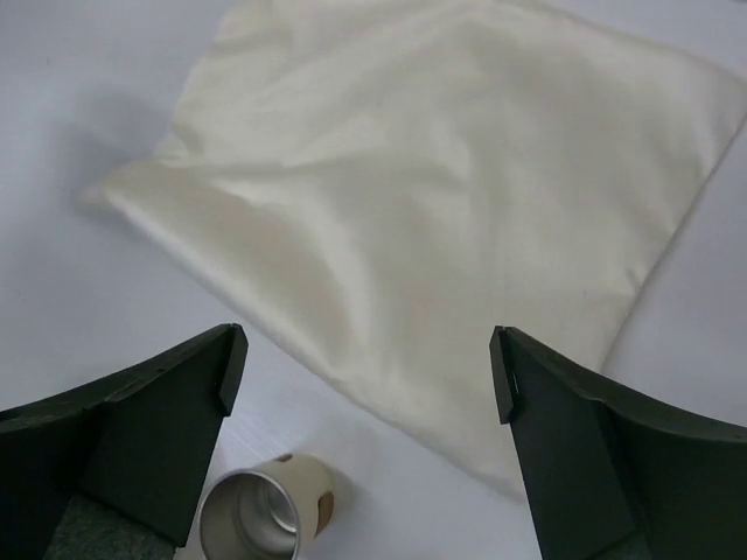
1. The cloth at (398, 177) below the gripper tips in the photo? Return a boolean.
False.
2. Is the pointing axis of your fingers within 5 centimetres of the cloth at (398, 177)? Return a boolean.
False
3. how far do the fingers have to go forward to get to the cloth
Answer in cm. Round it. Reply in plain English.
It's 24 centimetres.
